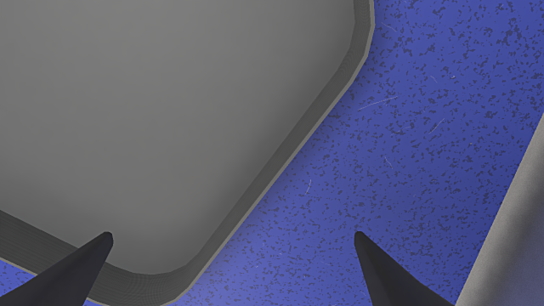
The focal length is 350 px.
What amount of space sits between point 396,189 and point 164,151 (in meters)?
0.195

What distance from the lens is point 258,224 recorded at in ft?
1.023

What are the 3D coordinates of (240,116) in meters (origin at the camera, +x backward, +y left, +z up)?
(-0.270, 0.024, 0.028)

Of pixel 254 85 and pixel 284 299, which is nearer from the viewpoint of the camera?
pixel 254 85

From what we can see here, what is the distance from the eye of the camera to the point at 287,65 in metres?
0.256

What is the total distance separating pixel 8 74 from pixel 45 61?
0.100ft

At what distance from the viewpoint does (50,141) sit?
0.906 ft

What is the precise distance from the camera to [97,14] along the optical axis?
24.1cm

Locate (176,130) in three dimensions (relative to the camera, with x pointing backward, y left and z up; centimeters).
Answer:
(-27.4, 7.4, 1.8)

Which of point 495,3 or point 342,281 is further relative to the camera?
point 342,281

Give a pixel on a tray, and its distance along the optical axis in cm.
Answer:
(158, 126), 27.2 cm

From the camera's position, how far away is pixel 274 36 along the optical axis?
0.248 metres

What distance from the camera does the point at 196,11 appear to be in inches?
9.50

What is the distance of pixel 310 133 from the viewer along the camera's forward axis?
0.233 meters

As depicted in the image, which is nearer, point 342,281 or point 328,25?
point 328,25

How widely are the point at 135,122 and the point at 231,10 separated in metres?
0.111

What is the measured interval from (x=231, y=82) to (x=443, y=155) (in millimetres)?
181

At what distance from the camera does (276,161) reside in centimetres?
26.1
